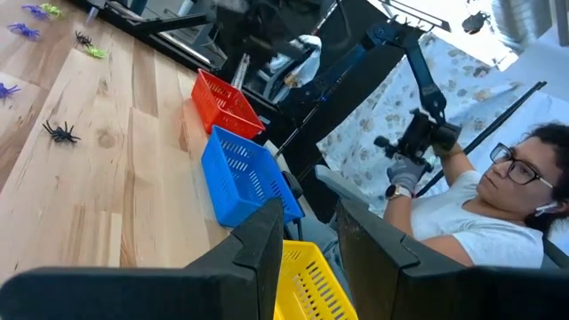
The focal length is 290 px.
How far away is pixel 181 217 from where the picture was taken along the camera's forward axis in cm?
32.9

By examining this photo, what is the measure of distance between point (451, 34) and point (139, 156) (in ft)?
8.809

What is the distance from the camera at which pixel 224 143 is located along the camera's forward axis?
17.73 inches

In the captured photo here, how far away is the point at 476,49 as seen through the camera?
2.242 m

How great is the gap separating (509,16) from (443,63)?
89.0 centimetres

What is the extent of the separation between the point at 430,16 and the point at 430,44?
700 mm

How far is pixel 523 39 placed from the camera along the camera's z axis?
6.947 ft

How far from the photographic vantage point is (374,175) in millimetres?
2109

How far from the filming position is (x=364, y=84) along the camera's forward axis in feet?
7.743

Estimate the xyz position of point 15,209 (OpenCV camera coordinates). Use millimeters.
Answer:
(-209, 36, 220)

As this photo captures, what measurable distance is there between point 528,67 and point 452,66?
0.799 m

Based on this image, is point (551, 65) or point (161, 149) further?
point (551, 65)

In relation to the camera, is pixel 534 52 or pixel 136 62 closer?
pixel 136 62

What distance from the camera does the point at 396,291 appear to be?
0.199 ft

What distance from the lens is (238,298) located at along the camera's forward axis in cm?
4.1

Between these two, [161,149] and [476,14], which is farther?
[476,14]

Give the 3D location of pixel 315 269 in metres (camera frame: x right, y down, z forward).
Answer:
(0.034, 0.129, 0.347)

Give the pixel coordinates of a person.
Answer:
(481, 213)
